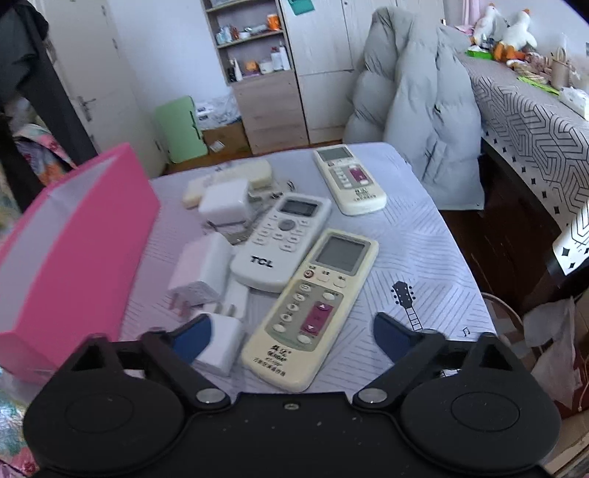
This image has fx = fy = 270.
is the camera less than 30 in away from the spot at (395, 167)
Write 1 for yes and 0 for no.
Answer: 1
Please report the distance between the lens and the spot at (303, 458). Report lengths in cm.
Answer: 4.0 cm
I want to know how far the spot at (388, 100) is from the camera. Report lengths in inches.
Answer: 27.3 in
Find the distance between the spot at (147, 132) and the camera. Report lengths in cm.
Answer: 192.0 cm
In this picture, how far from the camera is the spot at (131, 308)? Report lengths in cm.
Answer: 23.8 cm
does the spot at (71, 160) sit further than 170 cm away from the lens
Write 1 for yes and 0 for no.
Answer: 0
